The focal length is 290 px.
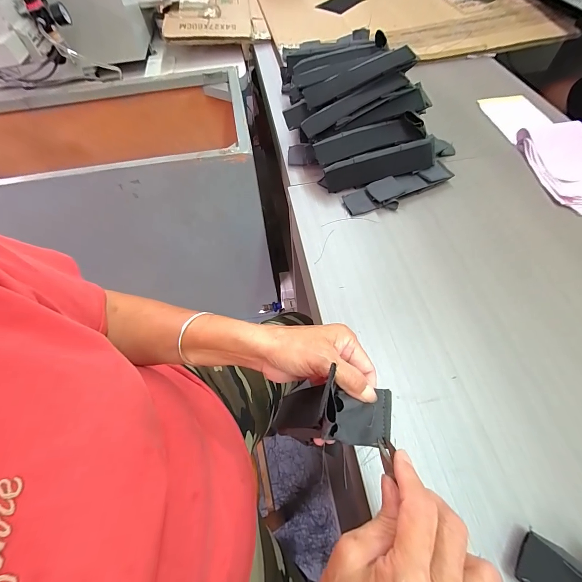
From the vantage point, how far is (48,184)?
59.1 cm

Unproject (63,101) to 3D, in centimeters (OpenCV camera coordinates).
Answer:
(-63.9, -53.1, 80.9)

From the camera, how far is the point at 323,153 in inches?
19.30

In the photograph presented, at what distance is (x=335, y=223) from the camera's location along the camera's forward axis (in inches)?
18.77

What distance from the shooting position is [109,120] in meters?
0.870

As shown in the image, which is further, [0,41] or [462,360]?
[0,41]

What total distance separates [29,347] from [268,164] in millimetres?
1538

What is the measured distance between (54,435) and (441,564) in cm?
22.6

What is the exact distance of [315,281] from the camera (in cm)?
42.2

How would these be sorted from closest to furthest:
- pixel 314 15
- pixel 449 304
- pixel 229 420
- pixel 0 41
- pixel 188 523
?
pixel 188 523
pixel 229 420
pixel 449 304
pixel 0 41
pixel 314 15

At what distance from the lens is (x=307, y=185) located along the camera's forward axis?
1.735 feet

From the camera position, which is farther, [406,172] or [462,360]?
[406,172]

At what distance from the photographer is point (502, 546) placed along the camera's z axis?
0.264 meters

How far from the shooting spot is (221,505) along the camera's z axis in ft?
0.855

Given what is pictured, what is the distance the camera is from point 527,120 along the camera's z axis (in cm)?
58.8

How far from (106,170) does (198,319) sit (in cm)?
49.6

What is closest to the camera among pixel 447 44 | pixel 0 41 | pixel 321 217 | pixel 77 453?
pixel 77 453

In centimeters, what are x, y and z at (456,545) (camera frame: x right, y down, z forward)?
(9.4, 14.5, 16.4)

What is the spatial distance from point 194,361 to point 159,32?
123.2 cm

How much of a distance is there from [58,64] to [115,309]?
981 mm

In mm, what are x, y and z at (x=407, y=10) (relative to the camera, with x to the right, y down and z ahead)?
(340, -820, 843)

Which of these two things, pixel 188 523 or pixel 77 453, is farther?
pixel 188 523

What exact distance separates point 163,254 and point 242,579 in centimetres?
66.8
